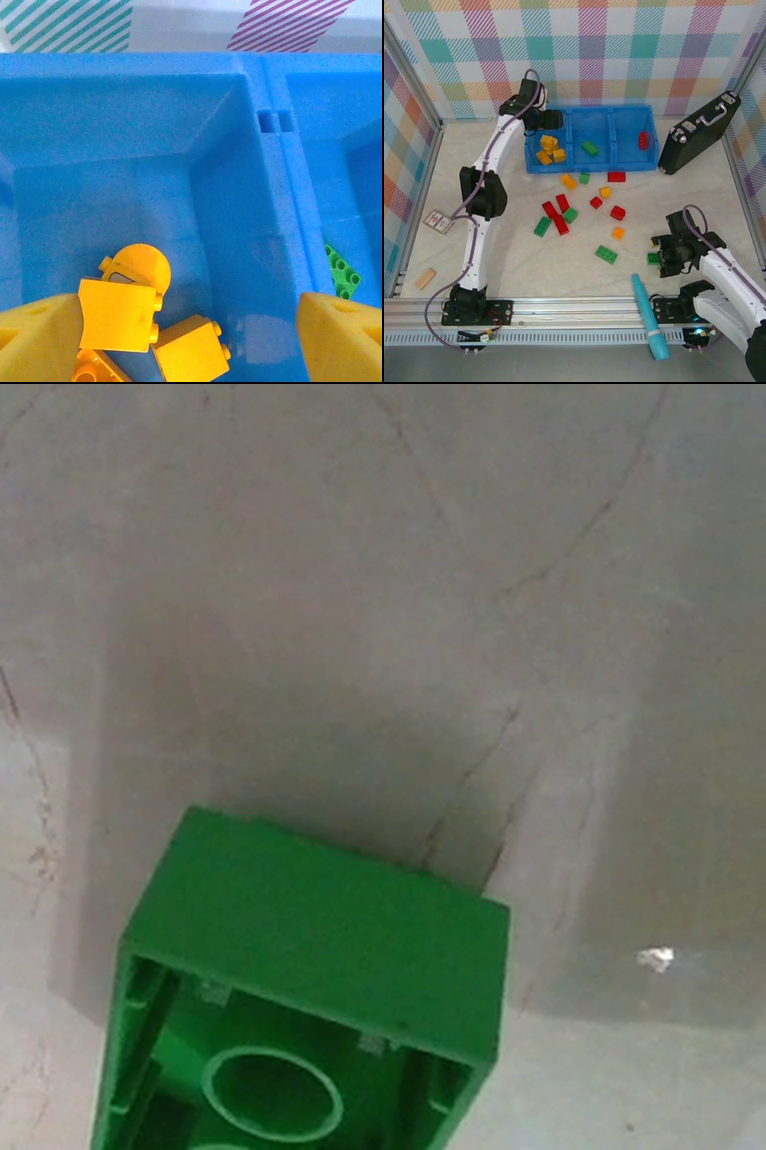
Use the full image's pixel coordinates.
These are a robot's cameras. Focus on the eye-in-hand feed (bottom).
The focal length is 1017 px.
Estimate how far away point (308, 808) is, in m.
0.099
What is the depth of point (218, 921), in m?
0.086
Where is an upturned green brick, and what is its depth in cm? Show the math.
Location: (292, 1050)
Edges: (113, 998), (457, 1123)
Span in the image = sqrt((457 - 113)**2 + (1123 - 998)**2) = 366 px
True span ~ 3.1 cm
Distance from the camera = focal length * true span / span in the image = 1017 * 3.1 / 366 = 8.6 cm
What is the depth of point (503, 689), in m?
0.086
